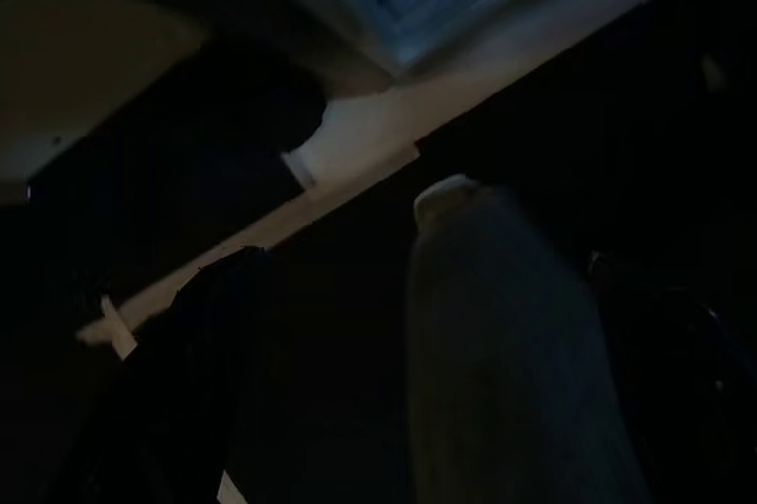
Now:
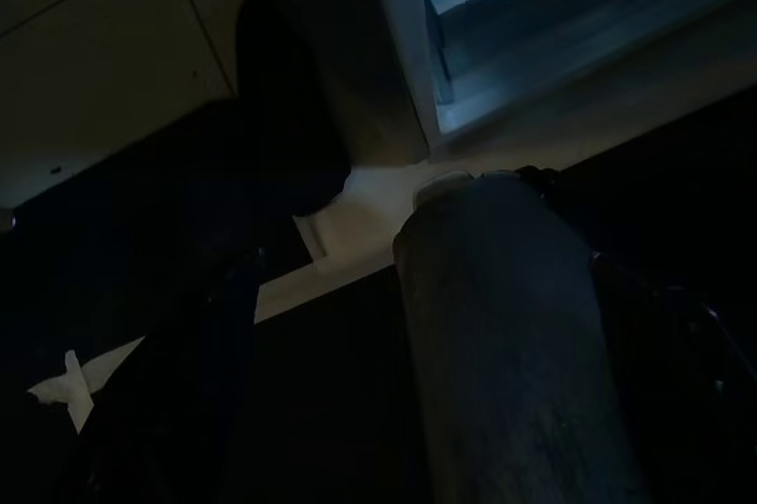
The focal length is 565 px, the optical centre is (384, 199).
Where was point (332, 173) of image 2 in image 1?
[309, 109]
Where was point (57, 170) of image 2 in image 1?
[57, 140]
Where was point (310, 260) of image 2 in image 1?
[301, 190]
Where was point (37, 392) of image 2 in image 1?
[83, 335]
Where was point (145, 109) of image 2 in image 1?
[128, 72]
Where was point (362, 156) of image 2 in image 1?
[335, 91]
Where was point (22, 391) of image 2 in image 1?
[69, 335]
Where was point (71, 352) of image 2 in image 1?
[105, 297]
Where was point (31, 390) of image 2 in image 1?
[76, 333]
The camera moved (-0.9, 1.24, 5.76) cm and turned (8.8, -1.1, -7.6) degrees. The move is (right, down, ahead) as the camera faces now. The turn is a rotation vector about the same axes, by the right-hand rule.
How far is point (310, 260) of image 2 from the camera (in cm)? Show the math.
Match in image 1: (301, 190)
Lens distortion: small
With the camera's turn undone = (301, 190) rotated by (-8.8, 1.1, 7.6) degrees = (308, 267)
Disparity in y = 267 - 260 = 7 px, too small to triangulate
Estimated depth ≈ 49.1 cm
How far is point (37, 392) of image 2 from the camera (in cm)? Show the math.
Match in image 1: (83, 335)
Lens distortion: small
With the camera's turn undone = (83, 335) rotated by (-8.8, 1.1, 7.6) degrees = (62, 386)
Disparity in x = 62 - 37 = 25 px
Pixels from centre = 62 - 384 = -322 px
Depth = (focal length × move right - pixels from centre × move ahead) / disparity = (565 × (-0.9) - (-322) × 5.76) / 25 = (-508.5 - (-1854.72)) / 25 = 1346.22 / 25 = 53.8 cm
